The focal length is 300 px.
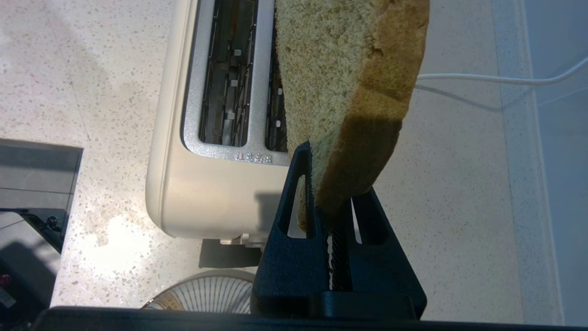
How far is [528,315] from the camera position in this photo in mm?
404

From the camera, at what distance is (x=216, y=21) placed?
18.3 cm

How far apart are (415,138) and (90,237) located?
41.6 cm

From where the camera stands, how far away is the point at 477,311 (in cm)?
39.1

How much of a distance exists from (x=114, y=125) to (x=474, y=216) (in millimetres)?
483

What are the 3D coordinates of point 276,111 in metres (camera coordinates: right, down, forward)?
(-0.011, -0.033, 0.179)

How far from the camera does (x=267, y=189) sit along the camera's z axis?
0.166 m

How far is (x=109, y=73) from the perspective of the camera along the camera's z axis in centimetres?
31.7

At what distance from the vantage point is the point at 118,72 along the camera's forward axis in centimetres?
31.9

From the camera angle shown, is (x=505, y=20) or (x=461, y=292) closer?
(x=461, y=292)

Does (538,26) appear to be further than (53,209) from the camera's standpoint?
No

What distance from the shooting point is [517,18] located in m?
0.491

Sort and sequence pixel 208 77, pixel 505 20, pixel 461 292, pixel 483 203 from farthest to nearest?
pixel 505 20, pixel 483 203, pixel 461 292, pixel 208 77

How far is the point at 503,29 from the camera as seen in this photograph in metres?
0.508

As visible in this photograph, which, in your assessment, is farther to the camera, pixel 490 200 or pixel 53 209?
pixel 53 209

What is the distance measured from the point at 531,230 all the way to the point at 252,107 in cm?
46.9

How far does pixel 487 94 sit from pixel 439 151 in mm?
153

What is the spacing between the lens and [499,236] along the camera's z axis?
17.06 inches

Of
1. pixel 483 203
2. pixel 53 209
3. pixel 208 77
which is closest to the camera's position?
pixel 208 77

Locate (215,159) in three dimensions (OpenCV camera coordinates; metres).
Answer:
(-0.043, -0.003, 0.162)

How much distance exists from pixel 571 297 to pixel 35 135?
0.660 metres

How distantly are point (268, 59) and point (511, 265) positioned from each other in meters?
0.463

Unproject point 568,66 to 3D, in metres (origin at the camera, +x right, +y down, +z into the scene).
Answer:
(0.386, -0.140, 0.412)
